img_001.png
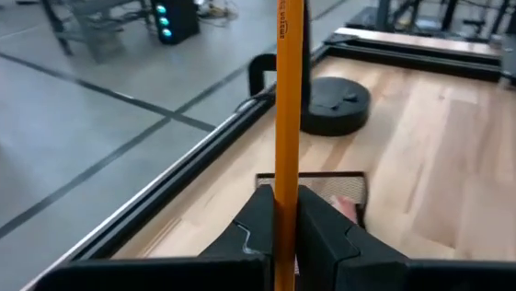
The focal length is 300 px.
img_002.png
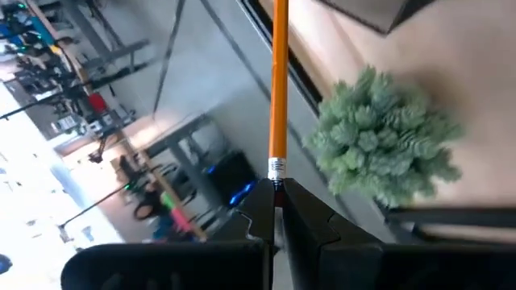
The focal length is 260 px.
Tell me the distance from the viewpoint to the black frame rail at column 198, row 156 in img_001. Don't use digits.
Three hundred seventy-three millimetres.
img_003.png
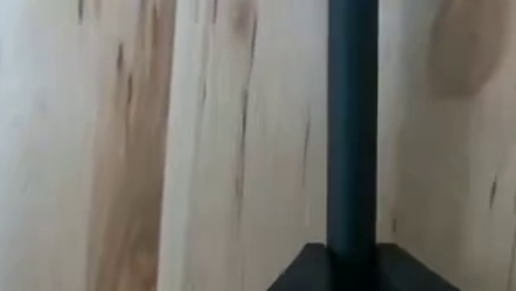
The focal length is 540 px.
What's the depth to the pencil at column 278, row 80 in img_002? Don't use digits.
One hundred fourteen millimetres.
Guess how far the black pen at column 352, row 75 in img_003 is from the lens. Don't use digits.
Ninety-eight millimetres.
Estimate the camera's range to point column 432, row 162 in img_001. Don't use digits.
Three hundred fifty-six millimetres.
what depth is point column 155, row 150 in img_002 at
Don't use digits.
Two thousand nine hundred seven millimetres.
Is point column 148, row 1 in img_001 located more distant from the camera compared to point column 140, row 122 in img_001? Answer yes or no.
Yes.
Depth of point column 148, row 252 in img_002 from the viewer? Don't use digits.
Thirty-four millimetres.
